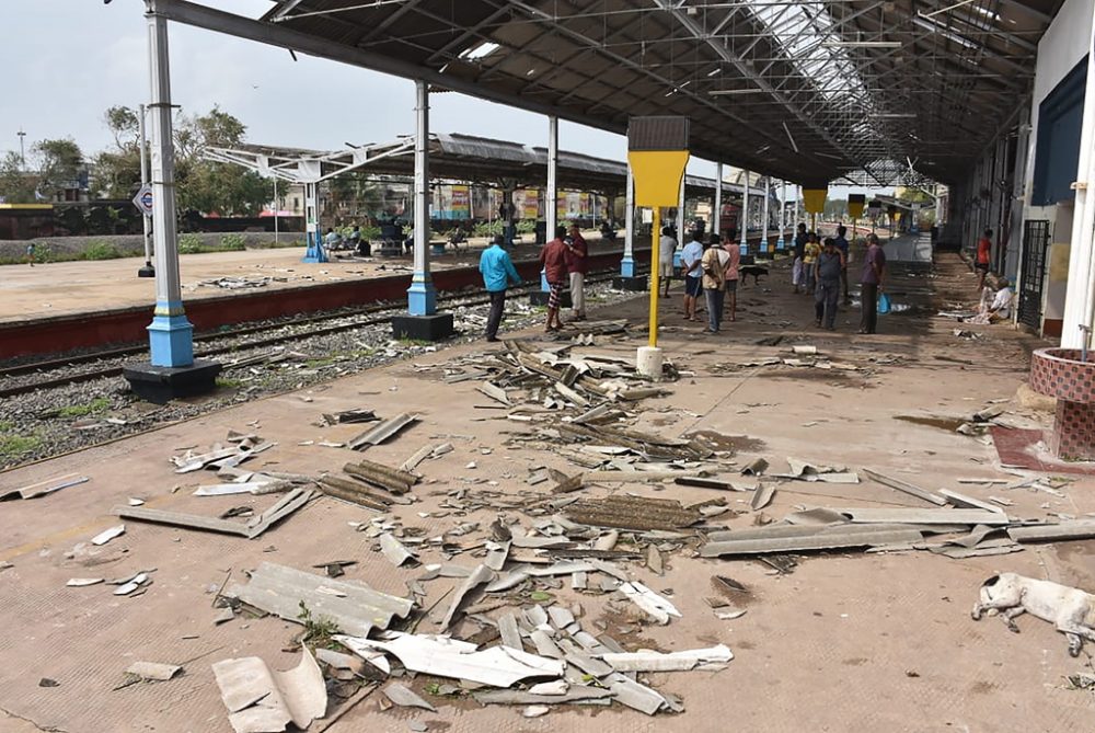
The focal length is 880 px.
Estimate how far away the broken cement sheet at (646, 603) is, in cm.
508.2
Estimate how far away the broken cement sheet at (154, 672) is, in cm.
432.4
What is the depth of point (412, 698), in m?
4.125
